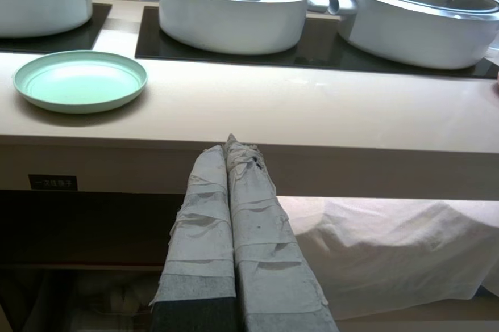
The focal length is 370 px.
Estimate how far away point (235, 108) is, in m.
0.57
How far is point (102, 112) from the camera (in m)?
0.53
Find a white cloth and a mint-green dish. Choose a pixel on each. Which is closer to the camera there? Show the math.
White cloth: at (410, 247), depth ≈ 80.3 cm
Mint-green dish: at (80, 79), depth ≈ 60.0 cm
Compare the depths: 60.0 < 80.3
Closer: mint-green dish
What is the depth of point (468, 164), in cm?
54.4
